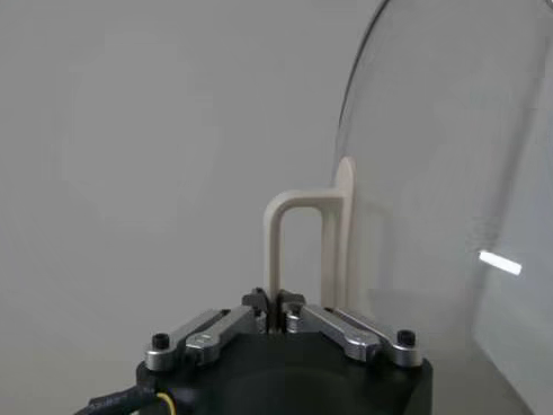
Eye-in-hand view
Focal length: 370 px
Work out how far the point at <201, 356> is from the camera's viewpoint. 150 millimeters
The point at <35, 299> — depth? 640 millimeters
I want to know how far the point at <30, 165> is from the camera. 592 millimeters
